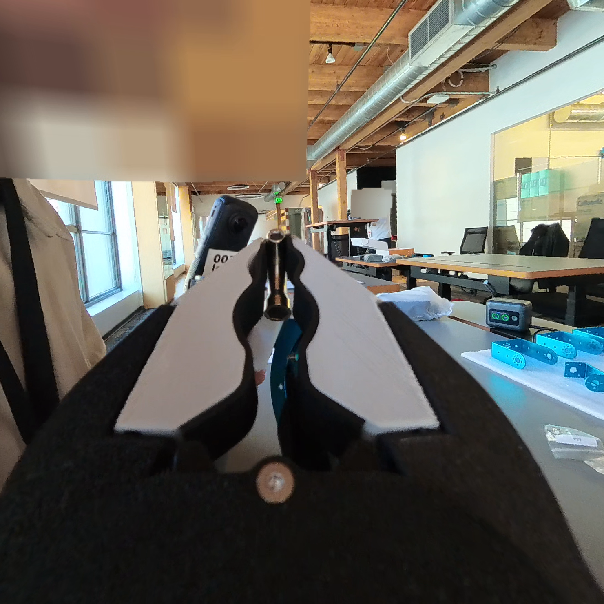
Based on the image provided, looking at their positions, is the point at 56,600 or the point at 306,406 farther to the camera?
the point at 306,406

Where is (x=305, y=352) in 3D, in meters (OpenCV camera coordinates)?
(0.000, 0.012, 0.081)

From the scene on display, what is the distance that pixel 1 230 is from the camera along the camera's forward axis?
0.206 m

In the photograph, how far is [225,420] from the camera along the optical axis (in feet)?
0.233

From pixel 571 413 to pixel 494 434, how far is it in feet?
1.496

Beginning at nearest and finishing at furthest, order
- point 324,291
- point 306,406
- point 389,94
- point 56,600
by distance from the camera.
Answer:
point 56,600 → point 306,406 → point 324,291 → point 389,94

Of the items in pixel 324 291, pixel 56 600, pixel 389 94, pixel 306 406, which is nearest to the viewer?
pixel 56 600

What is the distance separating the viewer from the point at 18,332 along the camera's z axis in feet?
0.674

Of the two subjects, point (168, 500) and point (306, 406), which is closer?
point (168, 500)

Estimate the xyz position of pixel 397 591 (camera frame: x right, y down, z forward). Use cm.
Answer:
(1.1, 3.6, 4.6)

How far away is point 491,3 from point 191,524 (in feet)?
12.532

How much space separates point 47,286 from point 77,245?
12.737ft

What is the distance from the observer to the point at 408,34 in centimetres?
353.0

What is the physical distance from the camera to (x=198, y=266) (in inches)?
12.34

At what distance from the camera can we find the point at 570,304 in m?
1.747

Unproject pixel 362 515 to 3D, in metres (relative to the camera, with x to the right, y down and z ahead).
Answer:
(0.008, 0.031, 0.052)

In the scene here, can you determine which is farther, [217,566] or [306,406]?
[306,406]

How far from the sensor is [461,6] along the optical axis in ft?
8.945

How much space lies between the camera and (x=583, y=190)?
409.5cm

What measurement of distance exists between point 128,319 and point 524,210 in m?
5.721

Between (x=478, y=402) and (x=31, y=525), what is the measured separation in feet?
0.268

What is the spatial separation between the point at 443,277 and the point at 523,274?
2.241ft

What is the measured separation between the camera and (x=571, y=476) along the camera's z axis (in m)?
0.320
